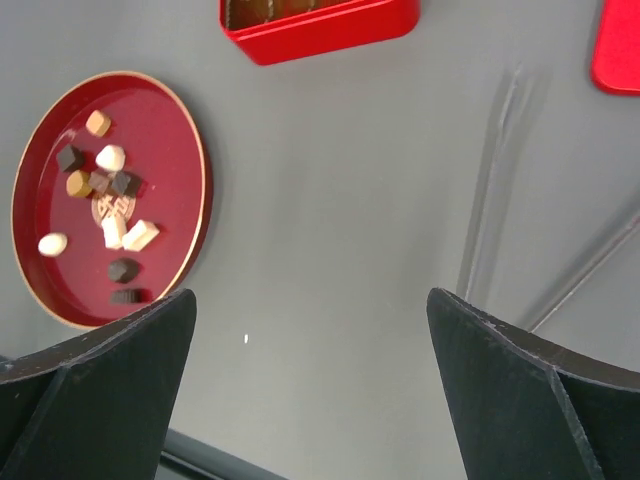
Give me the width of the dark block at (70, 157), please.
About 3.3 cm
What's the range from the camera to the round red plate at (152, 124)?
About 46.2 cm
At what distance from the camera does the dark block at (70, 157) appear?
About 48.0 cm
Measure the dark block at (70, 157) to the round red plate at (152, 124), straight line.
About 11.7 cm
